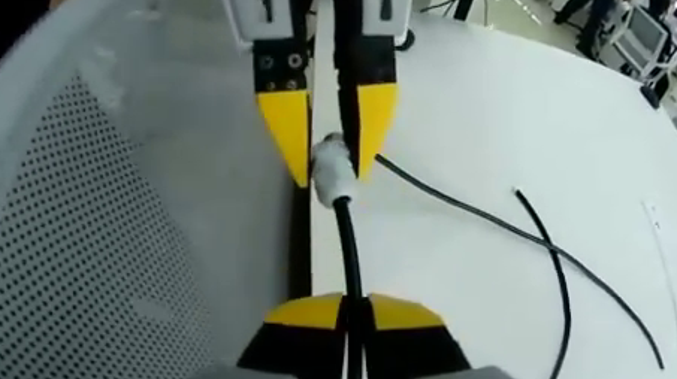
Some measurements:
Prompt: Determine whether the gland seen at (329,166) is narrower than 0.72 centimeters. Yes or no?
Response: no

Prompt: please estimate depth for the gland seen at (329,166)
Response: approximately 0.14 meters

